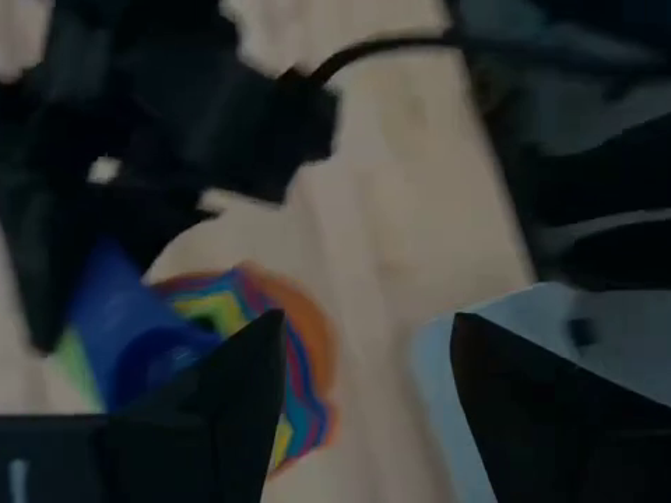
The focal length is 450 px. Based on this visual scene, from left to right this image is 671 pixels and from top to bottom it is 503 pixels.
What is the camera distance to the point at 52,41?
0.500 feet

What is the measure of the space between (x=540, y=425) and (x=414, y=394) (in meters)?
0.374

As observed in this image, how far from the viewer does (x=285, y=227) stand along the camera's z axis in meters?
0.452

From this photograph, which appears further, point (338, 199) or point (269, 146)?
point (338, 199)

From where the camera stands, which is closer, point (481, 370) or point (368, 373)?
point (481, 370)

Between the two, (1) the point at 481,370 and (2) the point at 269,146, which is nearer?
(1) the point at 481,370

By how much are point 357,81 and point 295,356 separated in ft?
1.330

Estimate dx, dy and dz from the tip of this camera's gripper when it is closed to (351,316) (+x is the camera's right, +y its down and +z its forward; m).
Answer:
(0.006, 0.043, 0.328)

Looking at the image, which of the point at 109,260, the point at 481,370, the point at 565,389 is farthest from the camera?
the point at 109,260

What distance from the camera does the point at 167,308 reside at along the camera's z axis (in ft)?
0.503

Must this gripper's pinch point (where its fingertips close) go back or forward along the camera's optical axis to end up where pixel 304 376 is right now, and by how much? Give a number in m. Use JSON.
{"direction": "forward", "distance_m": 0.049}

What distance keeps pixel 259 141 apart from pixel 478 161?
0.391 meters

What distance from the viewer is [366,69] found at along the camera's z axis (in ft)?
1.637

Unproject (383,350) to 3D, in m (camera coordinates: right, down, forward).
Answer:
(0.046, 0.094, 0.433)

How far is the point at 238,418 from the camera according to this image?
0.220 ft

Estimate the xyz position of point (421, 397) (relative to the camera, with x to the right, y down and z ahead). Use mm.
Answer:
(81, 137, 423)

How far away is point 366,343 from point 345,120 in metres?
0.233

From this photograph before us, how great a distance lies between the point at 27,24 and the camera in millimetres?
477

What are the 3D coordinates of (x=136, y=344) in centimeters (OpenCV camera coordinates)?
(-6.8, 3.2, 15.3)

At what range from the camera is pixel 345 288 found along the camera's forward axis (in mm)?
443

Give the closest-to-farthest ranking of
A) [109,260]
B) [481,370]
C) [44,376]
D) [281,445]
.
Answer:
[481,370] < [281,445] < [109,260] < [44,376]

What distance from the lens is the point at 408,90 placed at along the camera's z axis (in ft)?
1.633

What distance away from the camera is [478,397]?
8.9 centimetres

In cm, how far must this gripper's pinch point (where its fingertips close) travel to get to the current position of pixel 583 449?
5.5

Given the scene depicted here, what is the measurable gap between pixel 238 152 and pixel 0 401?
403 millimetres

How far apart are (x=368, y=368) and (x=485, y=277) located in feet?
0.493

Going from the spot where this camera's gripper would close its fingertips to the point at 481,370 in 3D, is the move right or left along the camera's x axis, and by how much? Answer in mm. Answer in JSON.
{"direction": "right", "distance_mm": 19}
